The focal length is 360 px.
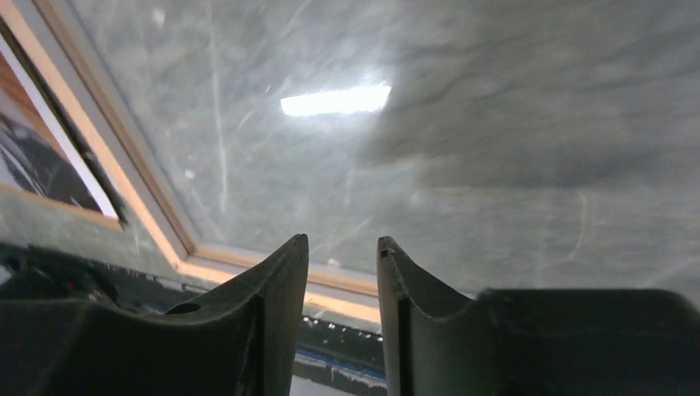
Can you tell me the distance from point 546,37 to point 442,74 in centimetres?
3.5

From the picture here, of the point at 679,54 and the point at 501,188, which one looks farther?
the point at 501,188

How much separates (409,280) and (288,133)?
0.355ft

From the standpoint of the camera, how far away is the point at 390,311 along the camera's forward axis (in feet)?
0.263

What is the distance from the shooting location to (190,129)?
199 mm

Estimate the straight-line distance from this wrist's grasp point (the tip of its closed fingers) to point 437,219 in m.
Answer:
0.053

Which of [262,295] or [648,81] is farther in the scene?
[648,81]

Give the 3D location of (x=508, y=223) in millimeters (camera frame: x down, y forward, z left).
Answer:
(13, 162, -69)

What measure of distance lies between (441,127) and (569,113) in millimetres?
45

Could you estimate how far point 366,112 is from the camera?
0.500 feet

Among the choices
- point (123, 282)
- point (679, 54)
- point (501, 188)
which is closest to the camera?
point (679, 54)

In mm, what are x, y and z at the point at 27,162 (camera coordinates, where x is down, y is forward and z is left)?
(-27, 283, 262)

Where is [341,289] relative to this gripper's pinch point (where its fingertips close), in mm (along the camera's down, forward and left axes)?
(41, 83, 4)

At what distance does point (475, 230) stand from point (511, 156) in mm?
44

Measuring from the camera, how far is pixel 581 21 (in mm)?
107

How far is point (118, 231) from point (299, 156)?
0.766ft

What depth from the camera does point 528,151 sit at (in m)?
0.138

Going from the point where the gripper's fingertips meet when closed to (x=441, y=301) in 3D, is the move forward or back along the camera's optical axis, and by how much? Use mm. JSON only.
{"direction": "back", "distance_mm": 75}

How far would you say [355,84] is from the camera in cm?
14.6

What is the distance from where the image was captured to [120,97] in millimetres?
202

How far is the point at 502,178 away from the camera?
0.149m

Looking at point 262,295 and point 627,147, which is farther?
point 627,147

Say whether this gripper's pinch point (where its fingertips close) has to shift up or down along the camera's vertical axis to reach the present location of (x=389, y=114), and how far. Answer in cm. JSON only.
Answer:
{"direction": "up", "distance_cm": 5.3}

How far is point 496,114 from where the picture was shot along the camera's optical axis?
13.3 cm

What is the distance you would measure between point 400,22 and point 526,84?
4.9 cm

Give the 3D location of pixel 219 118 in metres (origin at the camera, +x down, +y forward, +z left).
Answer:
(-0.041, 0.185, 0.071)

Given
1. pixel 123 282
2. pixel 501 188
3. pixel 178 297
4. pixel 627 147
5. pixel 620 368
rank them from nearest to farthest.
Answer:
pixel 620 368
pixel 627 147
pixel 501 188
pixel 178 297
pixel 123 282
